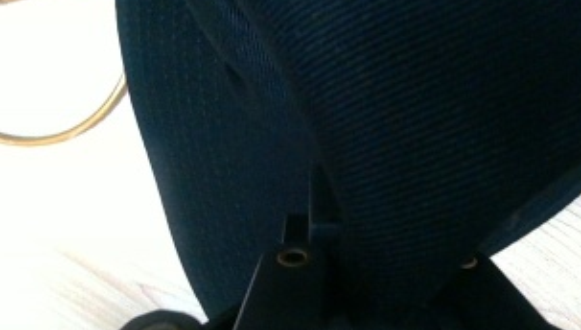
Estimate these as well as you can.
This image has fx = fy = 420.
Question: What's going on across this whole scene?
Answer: A dark blue, finely ribbed item that looks like fabric fills most of the view, with black gripper parts at the bottom edge. Behind it is a bright, pale surface with a faint wood-like grain. A thin, curved gold-coloured piece shows at the left.

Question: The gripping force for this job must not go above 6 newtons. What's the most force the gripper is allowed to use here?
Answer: The limit is 6 newtons.

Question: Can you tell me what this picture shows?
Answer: It shows a close-up of a dark navy, ribbed fabric-like item above black gripper parts, with a pale surface behind it.

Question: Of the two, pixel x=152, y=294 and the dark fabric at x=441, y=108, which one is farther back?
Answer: pixel x=152, y=294

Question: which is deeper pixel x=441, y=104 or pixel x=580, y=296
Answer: pixel x=580, y=296

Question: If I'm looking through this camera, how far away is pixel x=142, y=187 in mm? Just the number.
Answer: 247

